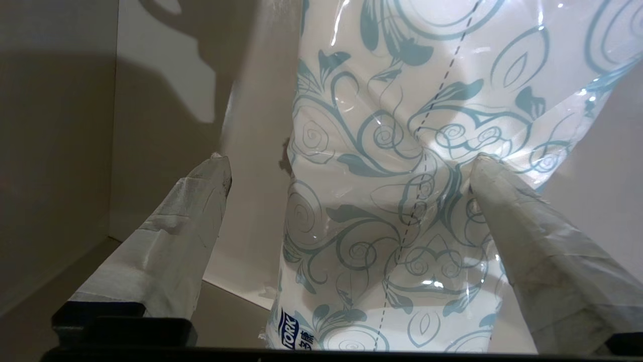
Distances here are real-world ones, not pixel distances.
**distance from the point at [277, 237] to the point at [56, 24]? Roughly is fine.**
roughly 0.14 m

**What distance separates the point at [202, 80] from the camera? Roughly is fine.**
0.15 m.

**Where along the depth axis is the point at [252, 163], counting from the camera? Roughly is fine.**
Approximately 0.17 m.

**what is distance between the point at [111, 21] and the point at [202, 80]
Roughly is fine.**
Just about 0.05 m.

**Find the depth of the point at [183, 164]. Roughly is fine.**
0.18 m, roughly.

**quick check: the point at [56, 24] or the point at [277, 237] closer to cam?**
The point at [56, 24] is in front.

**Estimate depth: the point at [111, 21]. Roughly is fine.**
Estimated at 0.15 m.

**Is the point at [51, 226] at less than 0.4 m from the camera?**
yes

